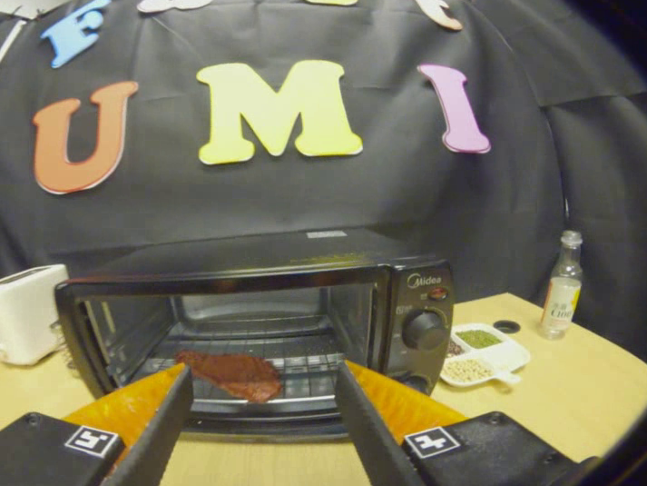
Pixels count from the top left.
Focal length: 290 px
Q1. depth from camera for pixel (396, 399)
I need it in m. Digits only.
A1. 0.104

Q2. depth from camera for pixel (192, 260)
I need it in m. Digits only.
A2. 0.264

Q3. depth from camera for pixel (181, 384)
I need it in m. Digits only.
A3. 0.110

